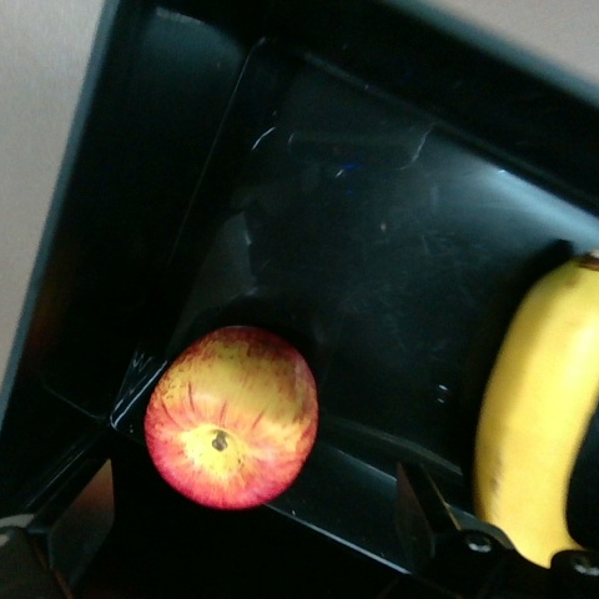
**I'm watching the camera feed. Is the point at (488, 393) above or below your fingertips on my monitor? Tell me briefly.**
In the frame, the point at (488, 393) is above the fingertips.

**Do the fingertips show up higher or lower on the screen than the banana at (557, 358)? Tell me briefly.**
The fingertips are lower in the shot.

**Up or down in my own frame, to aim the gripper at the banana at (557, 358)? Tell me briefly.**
Move up.

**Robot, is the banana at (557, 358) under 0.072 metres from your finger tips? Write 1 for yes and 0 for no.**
0

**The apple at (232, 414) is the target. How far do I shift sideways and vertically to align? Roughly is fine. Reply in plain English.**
0.01 metres to the left and 0.02 metres up in the gripper frame.

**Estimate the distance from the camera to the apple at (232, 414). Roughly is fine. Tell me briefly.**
About 0.18 metres from the camera.

